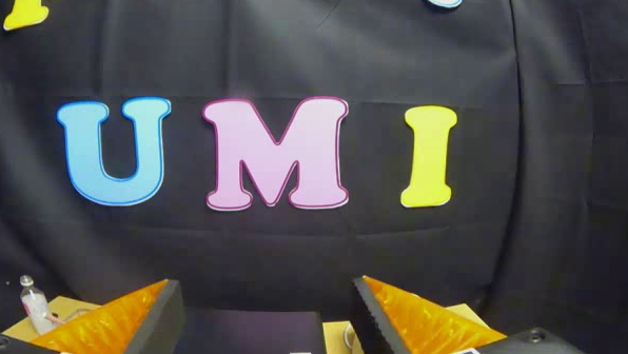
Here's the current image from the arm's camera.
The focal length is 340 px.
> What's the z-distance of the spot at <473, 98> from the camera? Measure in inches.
35 inches
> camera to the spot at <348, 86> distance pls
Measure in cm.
83 centimeters
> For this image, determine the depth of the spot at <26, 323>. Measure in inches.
22 inches
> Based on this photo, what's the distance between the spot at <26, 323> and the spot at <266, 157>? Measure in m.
0.82 meters
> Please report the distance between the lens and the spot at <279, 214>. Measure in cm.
85 centimeters
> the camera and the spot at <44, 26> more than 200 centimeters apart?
no
